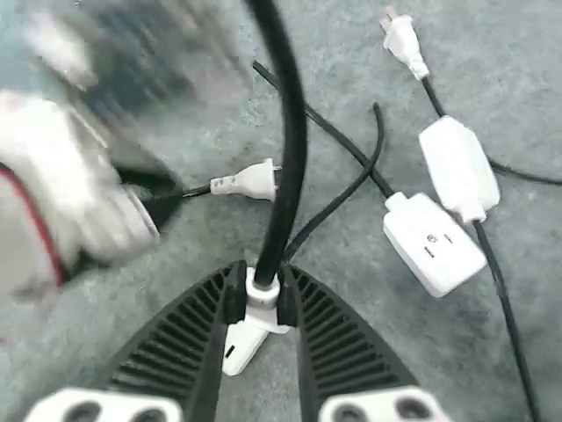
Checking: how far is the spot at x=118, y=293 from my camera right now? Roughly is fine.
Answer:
Approx. 9 in.
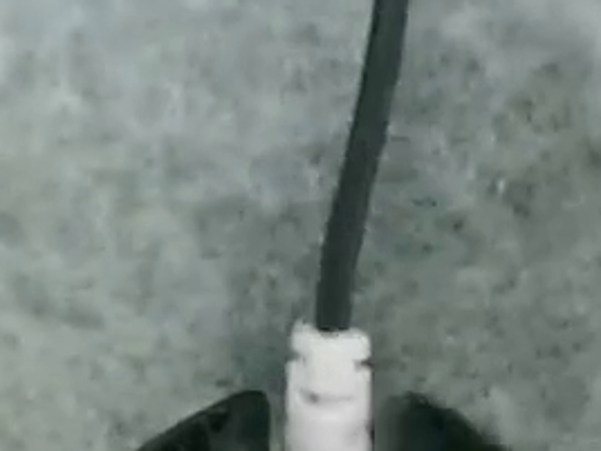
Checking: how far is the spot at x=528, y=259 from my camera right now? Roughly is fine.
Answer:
Approx. 5 in.
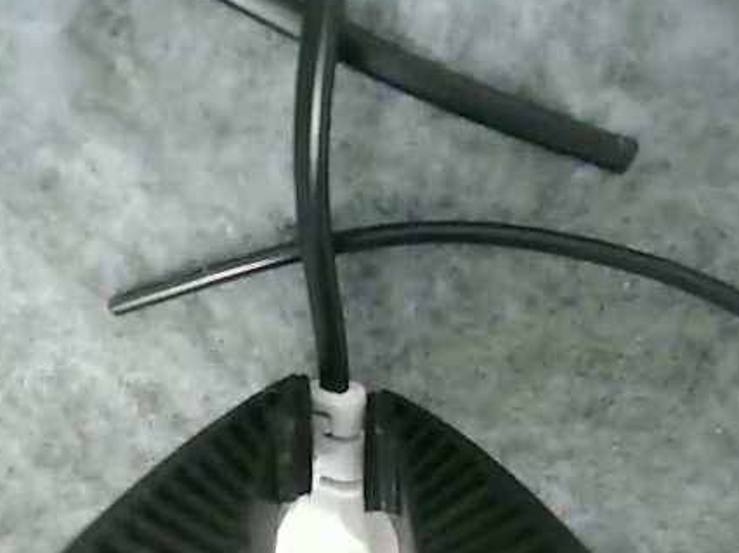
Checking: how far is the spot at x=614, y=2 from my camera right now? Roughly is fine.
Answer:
Approx. 4 in.
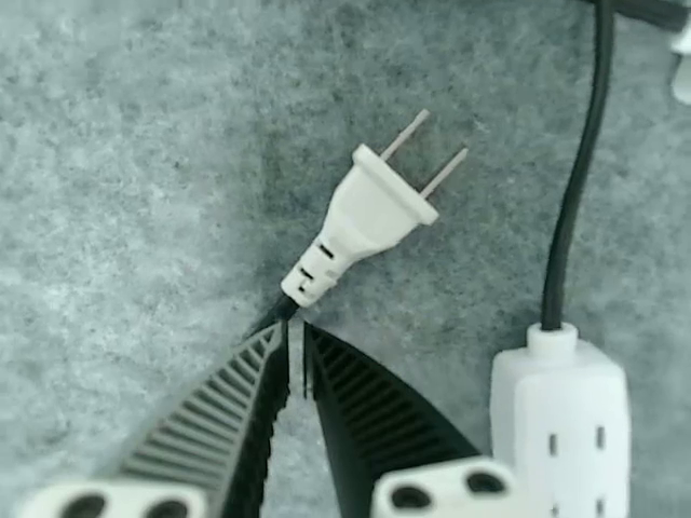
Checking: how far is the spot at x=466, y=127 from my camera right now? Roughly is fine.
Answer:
Approx. 5 in.
